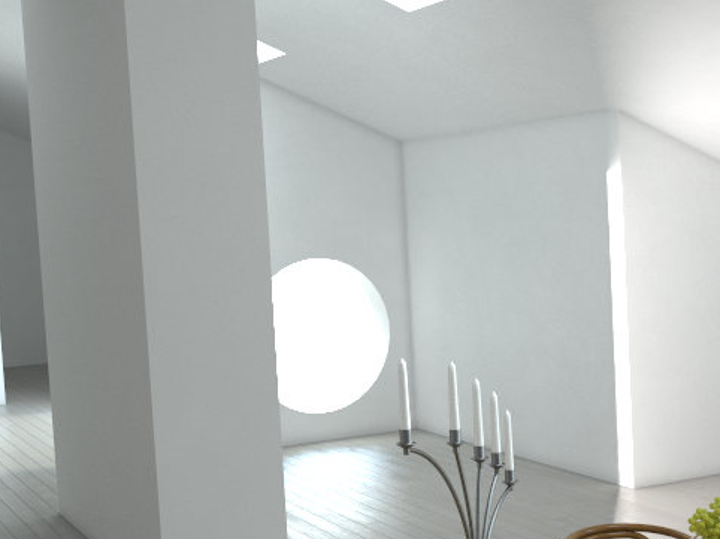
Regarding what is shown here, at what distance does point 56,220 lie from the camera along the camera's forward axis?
28.8 feet

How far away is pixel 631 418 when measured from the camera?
9.03m

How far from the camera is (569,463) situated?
978cm

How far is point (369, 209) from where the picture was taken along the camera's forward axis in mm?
11871

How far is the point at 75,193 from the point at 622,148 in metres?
3.61

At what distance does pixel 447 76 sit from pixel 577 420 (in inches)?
105

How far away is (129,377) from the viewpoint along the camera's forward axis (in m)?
7.35

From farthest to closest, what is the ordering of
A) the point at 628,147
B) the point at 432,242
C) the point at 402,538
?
the point at 432,242, the point at 628,147, the point at 402,538

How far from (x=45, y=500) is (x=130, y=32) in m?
4.35

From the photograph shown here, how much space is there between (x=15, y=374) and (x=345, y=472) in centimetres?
948

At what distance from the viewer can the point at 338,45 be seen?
9669 millimetres

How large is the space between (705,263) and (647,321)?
641 millimetres

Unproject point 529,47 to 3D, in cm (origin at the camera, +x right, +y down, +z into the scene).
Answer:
(107, -140, 830)

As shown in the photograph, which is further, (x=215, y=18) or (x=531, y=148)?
(x=531, y=148)

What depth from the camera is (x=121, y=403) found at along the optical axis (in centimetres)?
755

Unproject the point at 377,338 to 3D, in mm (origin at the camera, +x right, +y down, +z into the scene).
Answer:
(161, 635, 12209)

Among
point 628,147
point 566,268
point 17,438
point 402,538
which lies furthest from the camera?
point 17,438

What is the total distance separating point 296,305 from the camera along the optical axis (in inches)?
749

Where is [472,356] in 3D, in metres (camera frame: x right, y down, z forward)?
(0.95, 0.73, 11.03)

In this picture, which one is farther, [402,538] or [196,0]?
[402,538]

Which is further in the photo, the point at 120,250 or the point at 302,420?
the point at 302,420

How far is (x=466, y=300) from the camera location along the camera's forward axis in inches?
436

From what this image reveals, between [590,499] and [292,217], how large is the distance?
402 centimetres
